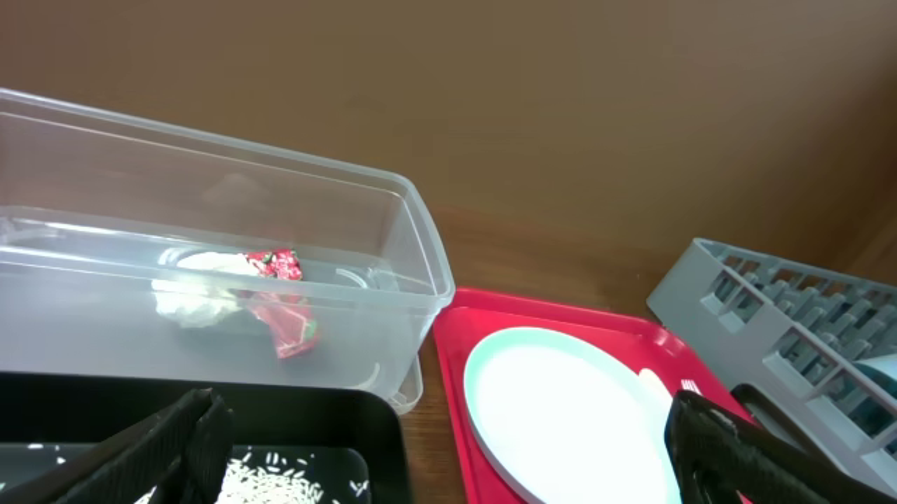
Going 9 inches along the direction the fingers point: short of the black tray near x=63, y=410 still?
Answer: No.
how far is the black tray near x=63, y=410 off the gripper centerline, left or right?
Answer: The lateral move that lines the hand up with the black tray near x=63, y=410 is 0.187 meters left.
